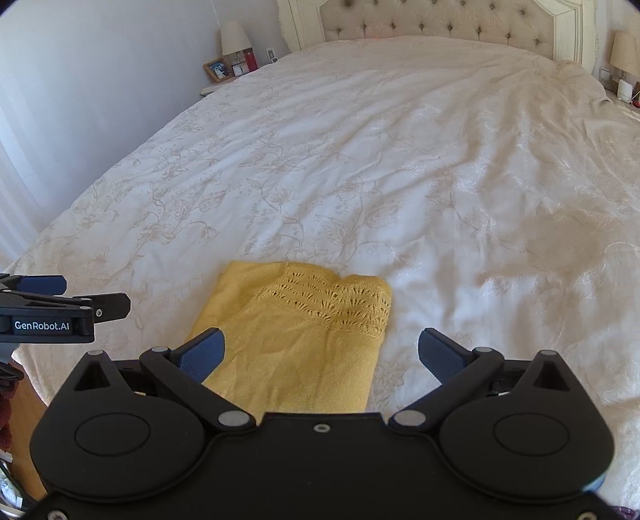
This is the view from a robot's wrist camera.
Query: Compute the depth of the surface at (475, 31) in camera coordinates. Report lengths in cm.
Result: 100.5 cm.
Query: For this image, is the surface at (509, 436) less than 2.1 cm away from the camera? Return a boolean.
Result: False
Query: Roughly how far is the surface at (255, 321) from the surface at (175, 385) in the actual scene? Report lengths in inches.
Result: 9.4 in.
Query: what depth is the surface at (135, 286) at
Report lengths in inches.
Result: 16.1 in.
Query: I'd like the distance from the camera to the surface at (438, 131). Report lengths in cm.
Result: 52.9 cm.
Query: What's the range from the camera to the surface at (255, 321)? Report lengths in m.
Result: 0.300 m.
